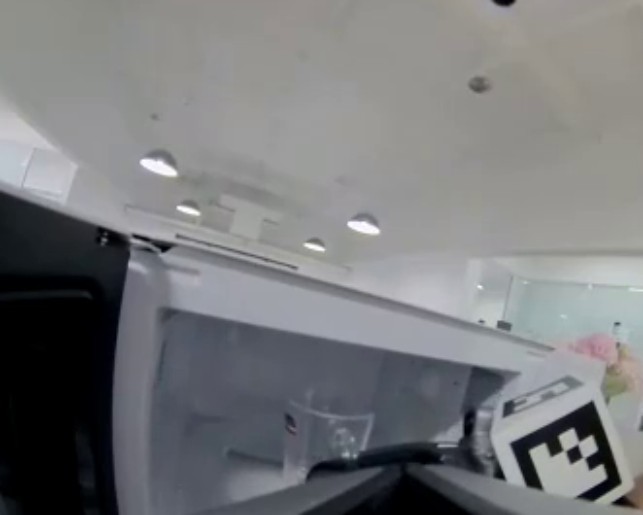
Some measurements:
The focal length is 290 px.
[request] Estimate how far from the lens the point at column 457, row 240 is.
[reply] ~4.12 m
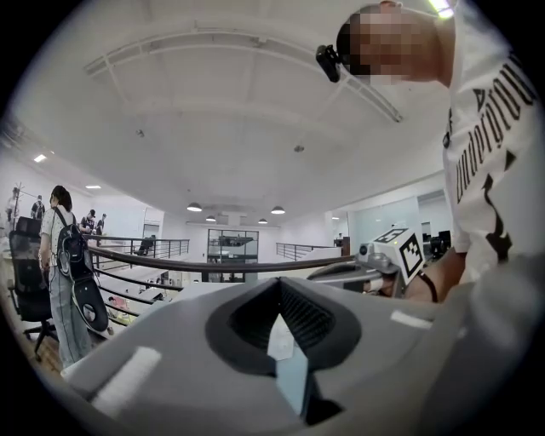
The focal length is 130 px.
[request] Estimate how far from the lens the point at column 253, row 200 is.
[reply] ~6.25 m
